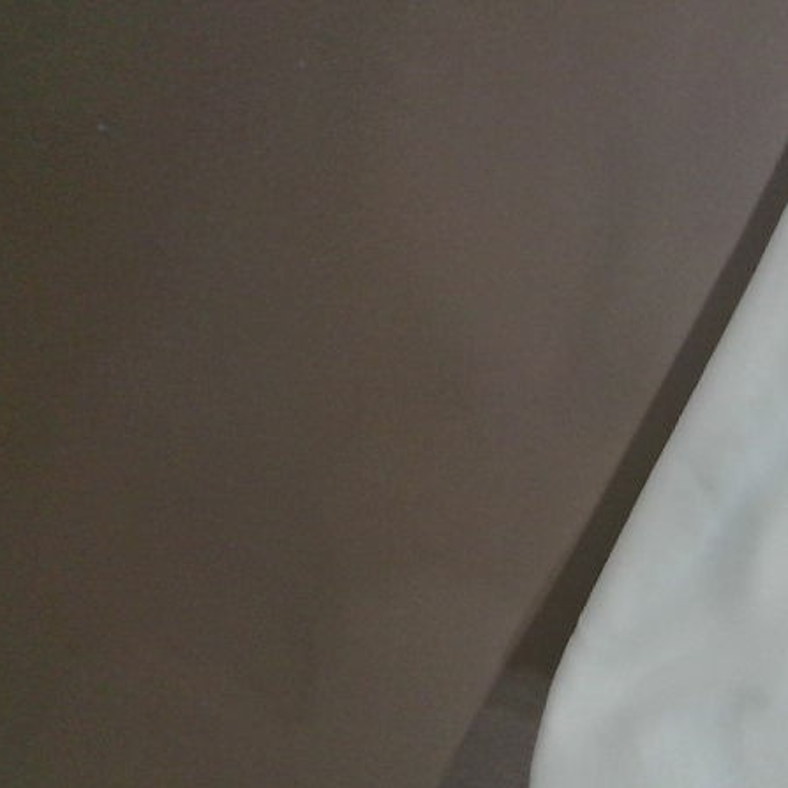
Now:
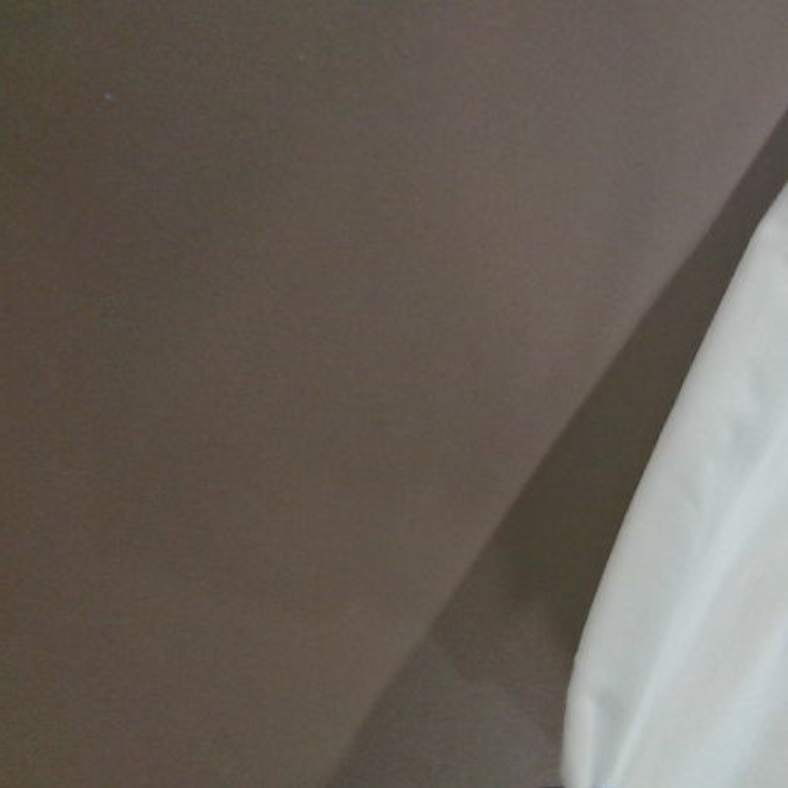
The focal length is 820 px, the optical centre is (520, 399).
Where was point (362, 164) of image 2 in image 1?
[376, 169]
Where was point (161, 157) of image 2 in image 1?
[168, 181]
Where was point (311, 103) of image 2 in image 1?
[317, 110]
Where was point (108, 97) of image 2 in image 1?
[107, 124]
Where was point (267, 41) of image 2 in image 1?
[265, 49]
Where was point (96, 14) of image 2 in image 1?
[85, 38]
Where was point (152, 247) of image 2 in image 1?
[169, 276]
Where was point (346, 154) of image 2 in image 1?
[359, 160]
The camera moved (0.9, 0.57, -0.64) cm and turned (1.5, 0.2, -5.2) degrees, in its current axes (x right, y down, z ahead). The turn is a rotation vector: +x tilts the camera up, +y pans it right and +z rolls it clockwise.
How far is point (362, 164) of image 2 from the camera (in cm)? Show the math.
Match in image 1: (376, 169)
Lens distortion: small
Without the rotation = (376, 169) rotated by (-1.5, -0.2, 5.2) degrees = (394, 180)
Disparity in x = 394 - 362 = 32 px
Pixels from centre = 394 - 520 = -126 px
Depth = (focal length × move right - pixels from centre × move ahead) / disparity = (820 × 0.9 - (-126) × (-0.64)) / 32 = (738 - 80.64) / 32 = 657.36 / 32 = 20.5 cm
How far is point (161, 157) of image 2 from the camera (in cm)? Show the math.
Match in image 1: (168, 181)
Lens distortion: small
Without the rotation = (168, 181) rotated by (-1.5, -0.2, 5.2) degrees = (187, 173)
Disparity in x = 187 - 161 = 26 px
Pixels from centre = 187 - 520 = -333 px
Depth = (focal length × move right - pixels from centre × move ahead) / disparity = (820 × 0.9 - (-333) × (-0.64)) / 26 = (738 - 213.12) / 26 = 524.88 / 26 = 20.2 cm
